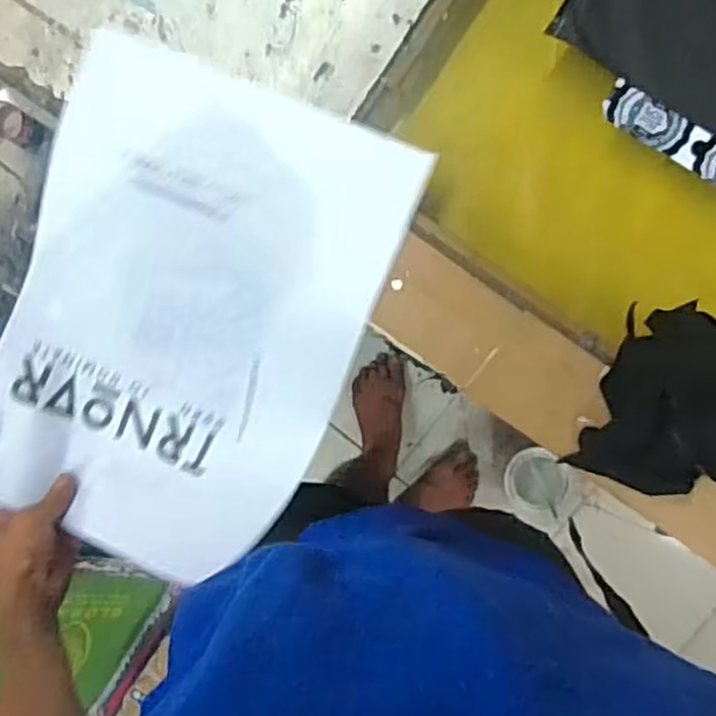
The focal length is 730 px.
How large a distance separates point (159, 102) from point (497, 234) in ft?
0.980

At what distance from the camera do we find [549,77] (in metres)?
0.612

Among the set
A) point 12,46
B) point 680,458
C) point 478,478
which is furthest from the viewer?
point 478,478

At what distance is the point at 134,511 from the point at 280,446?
13.9 centimetres

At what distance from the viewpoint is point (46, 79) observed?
0.586m

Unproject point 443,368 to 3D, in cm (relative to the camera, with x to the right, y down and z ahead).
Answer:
(6.8, 0.8, 58.8)

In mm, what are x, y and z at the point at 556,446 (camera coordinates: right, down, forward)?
(154, 69, 575)

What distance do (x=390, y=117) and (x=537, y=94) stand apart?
0.132m

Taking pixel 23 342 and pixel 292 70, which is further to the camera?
pixel 23 342

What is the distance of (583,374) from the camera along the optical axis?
570mm

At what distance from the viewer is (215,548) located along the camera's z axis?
2.024 feet

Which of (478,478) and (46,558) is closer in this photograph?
(46,558)

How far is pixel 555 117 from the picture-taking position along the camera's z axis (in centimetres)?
61.5

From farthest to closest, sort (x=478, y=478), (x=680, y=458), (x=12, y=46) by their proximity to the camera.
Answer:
1. (x=478, y=478)
2. (x=12, y=46)
3. (x=680, y=458)

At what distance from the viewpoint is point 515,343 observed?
0.578 metres

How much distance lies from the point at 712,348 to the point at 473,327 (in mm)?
169

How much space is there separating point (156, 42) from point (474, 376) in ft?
1.222

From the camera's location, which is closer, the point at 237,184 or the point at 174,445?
the point at 237,184

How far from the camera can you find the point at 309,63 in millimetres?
577

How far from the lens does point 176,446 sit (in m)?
0.649

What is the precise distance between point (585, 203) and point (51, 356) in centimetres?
48.2

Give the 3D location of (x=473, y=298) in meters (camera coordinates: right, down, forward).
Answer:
(0.090, -0.047, 0.577)

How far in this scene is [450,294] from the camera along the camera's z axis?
0.578 m
